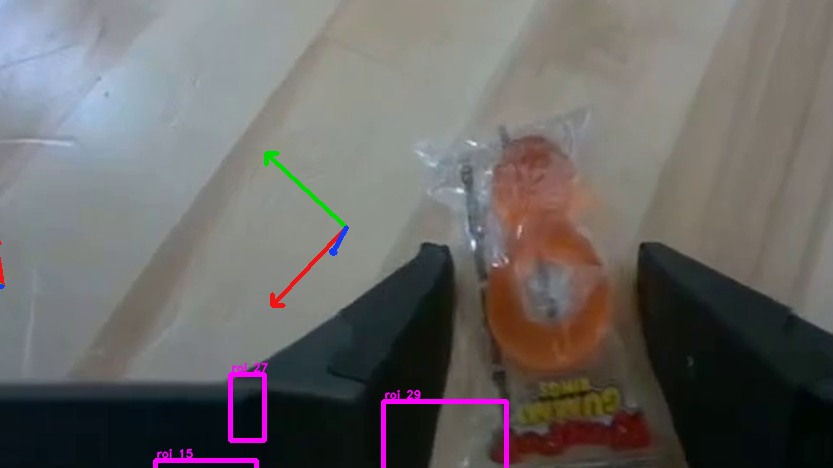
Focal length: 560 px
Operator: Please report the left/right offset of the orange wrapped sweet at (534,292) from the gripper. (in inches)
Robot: left by 0.1 inches
